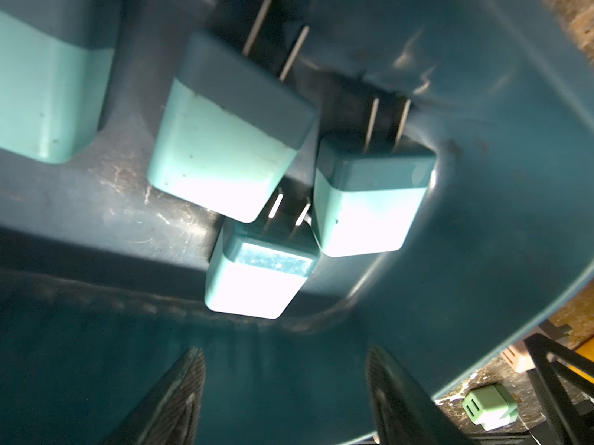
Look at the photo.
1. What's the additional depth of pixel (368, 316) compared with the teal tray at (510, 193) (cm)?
5.6 cm.
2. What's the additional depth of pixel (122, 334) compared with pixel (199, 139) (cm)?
4.7 cm.
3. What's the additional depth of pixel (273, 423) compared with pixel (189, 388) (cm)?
4.5 cm.
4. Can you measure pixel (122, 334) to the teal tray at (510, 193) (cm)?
18.0 cm.
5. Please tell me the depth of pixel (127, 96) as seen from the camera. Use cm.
8.2 cm.
